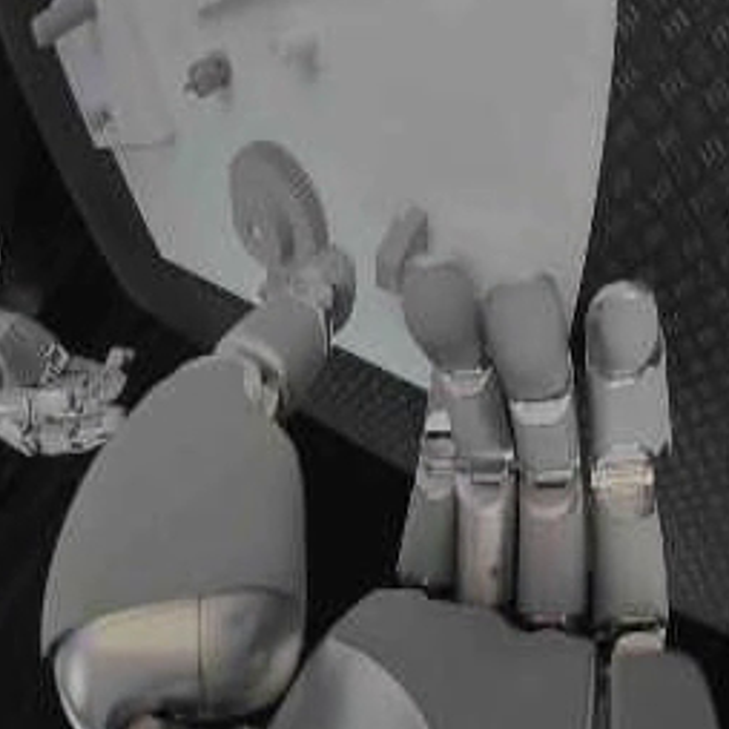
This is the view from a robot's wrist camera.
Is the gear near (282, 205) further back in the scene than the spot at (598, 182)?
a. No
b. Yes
b. Yes
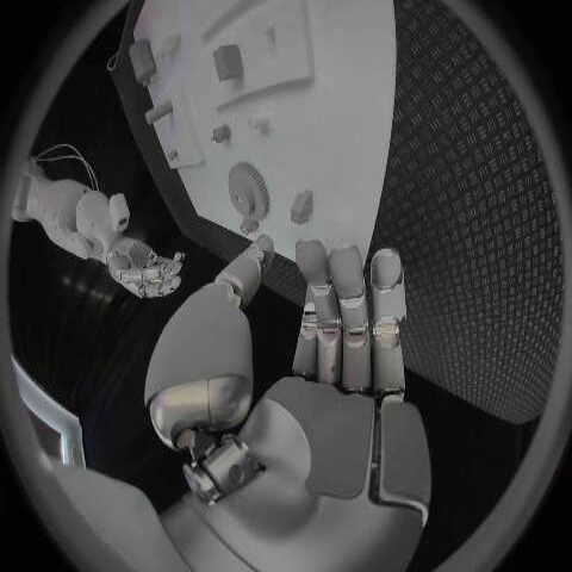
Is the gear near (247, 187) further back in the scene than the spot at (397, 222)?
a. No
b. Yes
b. Yes
